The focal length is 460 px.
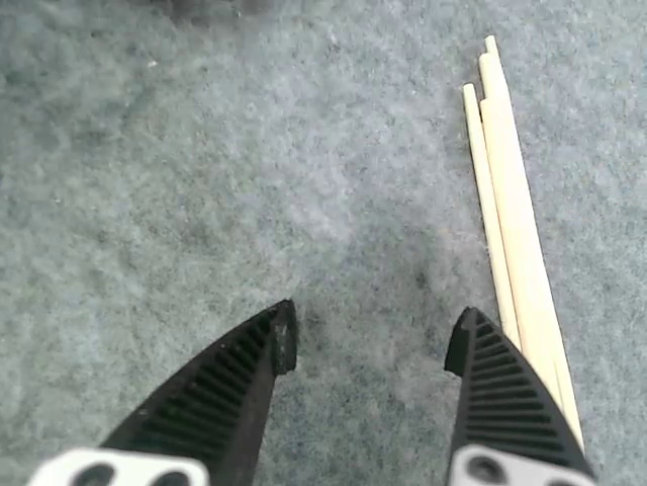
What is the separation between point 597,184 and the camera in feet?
0.664

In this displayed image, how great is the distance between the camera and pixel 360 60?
0.579ft

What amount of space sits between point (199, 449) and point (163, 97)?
114mm

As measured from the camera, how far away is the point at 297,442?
0.143m

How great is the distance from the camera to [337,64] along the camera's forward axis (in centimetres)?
17.3

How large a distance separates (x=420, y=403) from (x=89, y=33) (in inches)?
6.44

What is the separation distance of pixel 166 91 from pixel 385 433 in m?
0.134

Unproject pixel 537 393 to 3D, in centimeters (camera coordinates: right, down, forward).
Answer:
(4.5, 3.1, 9.5)

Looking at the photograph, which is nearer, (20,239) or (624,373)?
(20,239)

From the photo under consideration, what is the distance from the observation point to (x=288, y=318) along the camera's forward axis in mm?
124

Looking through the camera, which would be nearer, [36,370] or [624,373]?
[36,370]

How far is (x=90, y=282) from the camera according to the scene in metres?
0.133

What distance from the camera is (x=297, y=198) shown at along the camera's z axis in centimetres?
15.8

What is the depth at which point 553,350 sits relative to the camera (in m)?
0.154

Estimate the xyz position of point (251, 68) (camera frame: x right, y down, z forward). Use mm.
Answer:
(-23, -62, 164)

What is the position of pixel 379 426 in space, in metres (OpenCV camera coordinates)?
(0.021, 0.060, 0.151)

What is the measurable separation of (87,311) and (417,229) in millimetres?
112

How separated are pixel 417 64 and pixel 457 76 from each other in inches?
0.75

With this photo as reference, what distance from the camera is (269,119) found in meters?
0.161

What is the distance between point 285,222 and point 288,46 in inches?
2.65

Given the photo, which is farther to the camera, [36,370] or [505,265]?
[505,265]
